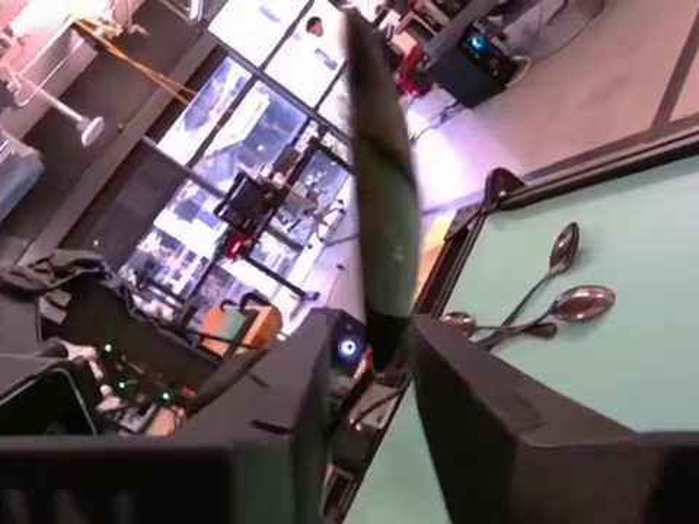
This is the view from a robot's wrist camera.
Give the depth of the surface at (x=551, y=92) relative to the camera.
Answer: 2.70 meters
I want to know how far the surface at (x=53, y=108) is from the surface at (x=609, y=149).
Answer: 3.86 meters
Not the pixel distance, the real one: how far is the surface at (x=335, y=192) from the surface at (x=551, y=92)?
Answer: 2.06 meters
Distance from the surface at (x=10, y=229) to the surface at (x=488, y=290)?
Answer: 4.12 meters
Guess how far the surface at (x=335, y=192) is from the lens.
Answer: 4.29 meters
